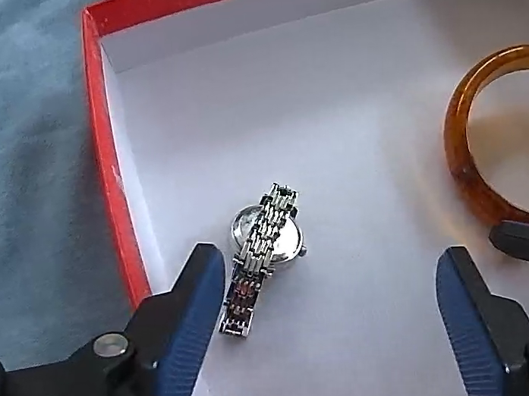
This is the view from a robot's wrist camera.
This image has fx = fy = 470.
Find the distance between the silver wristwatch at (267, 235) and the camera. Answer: It's about 14.0 cm away.
